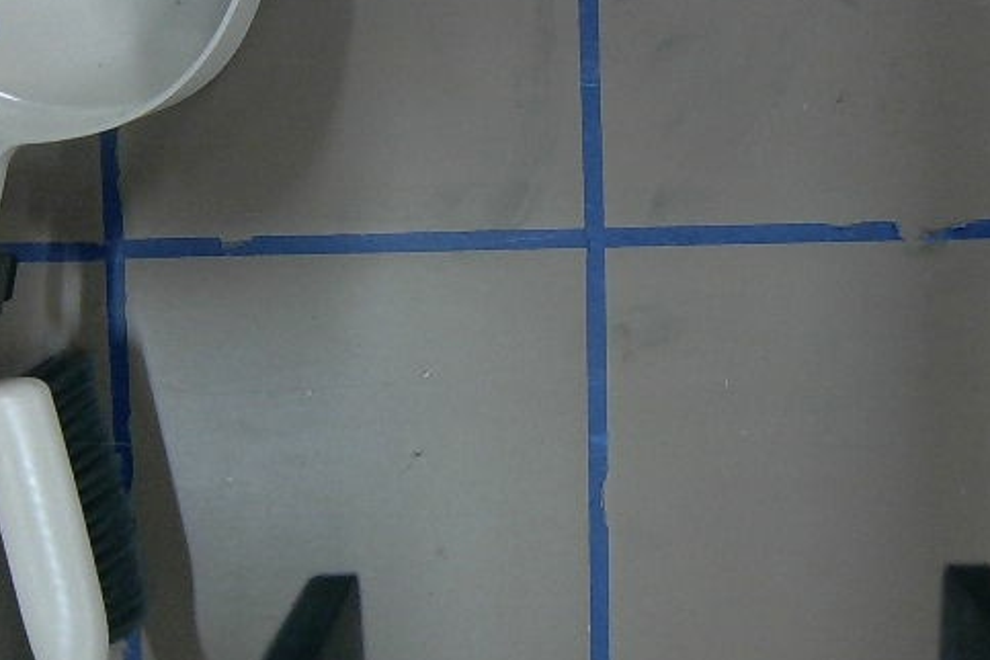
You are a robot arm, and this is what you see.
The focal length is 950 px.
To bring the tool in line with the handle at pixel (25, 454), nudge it left.
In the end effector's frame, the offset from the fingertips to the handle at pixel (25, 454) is 26.4 cm to the left, 6.2 cm down and 26.1 cm forward.
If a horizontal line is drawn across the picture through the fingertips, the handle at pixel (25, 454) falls above it.
